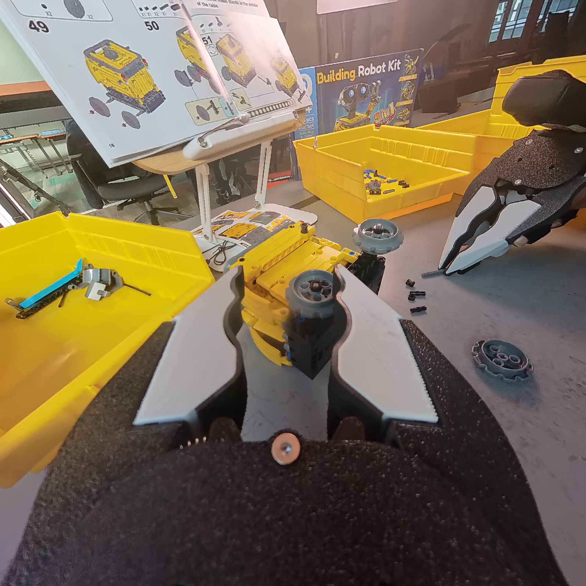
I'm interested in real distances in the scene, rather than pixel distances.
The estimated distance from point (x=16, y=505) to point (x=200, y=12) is 51 cm.
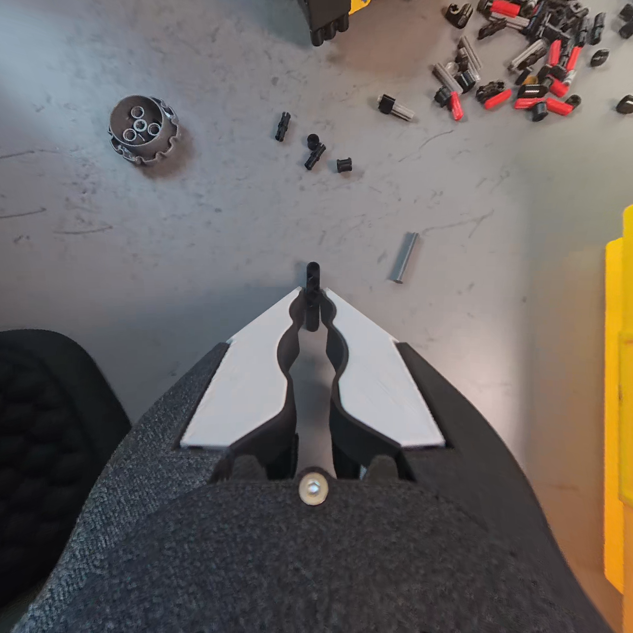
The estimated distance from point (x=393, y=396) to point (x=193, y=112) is 20 cm.
